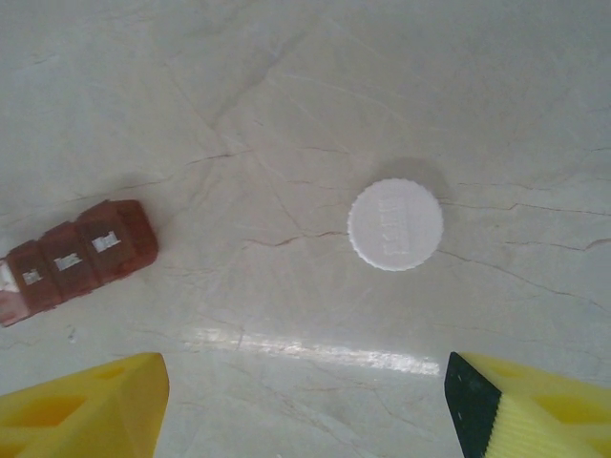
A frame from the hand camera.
**Question:** Do you know how wide the white cap at column 395, row 219 is?
(A) 1.0 cm (B) 2.0 cm (C) 4.0 cm
**Answer:** (C) 4.0 cm

**Question:** Tell me the distance between the white cap at column 395, row 219 and the bottle at column 86, row 253.
(A) 16.0 cm (B) 7.6 cm (C) 33.7 cm
**Answer:** (A) 16.0 cm

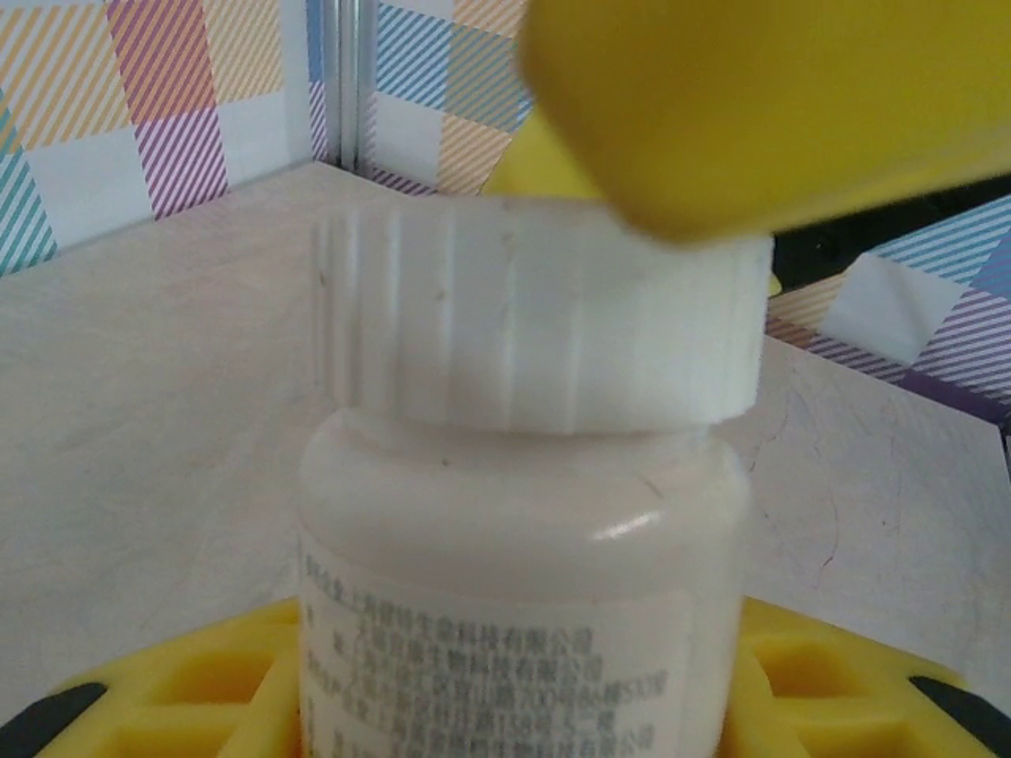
**Question:** Tell me the distance between the white cap at column 507, row 315 and the white bottle at column 525, row 514. (in cm)
**Answer:** 1.5 cm

